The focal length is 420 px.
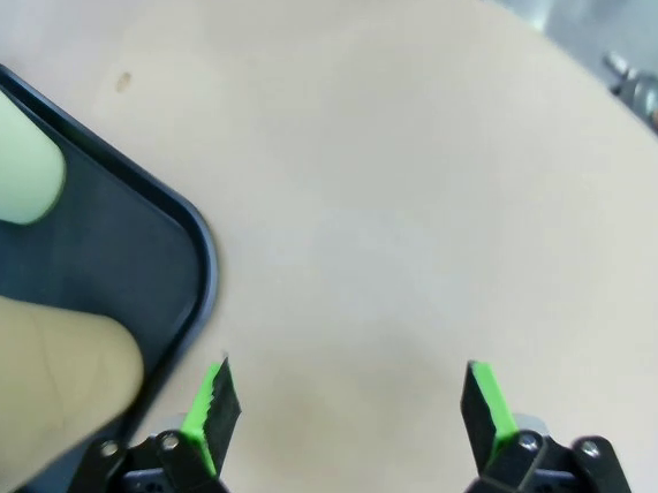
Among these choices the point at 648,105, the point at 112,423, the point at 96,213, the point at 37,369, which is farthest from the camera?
the point at 648,105

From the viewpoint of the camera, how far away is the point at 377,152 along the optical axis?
0.886ft

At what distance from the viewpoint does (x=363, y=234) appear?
261mm

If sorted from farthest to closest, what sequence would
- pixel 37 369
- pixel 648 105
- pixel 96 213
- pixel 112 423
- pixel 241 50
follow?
pixel 648 105 → pixel 241 50 → pixel 96 213 → pixel 112 423 → pixel 37 369

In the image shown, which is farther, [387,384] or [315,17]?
[315,17]

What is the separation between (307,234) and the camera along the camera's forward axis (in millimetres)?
259

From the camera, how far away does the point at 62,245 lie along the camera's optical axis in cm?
24.6

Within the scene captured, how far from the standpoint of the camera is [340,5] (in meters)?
0.29

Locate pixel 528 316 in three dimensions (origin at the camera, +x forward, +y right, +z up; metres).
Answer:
(0.258, 0.134, -0.046)

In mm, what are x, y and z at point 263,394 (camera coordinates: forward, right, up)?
(242, -40, -90)

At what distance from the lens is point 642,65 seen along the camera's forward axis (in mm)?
1237

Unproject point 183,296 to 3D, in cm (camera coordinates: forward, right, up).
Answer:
(24.4, -8.8, -3.0)

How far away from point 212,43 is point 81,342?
225 millimetres

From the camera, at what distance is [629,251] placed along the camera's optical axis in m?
0.27

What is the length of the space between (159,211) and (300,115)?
0.11 m

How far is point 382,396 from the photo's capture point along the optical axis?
0.25 m

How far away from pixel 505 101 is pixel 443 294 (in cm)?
15.4

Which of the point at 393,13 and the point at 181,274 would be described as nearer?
the point at 181,274

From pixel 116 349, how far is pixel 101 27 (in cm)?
25.8

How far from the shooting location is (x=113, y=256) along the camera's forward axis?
24.6 cm

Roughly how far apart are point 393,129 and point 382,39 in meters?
0.08

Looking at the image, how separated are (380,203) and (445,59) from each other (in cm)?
12.8

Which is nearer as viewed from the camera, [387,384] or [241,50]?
[387,384]
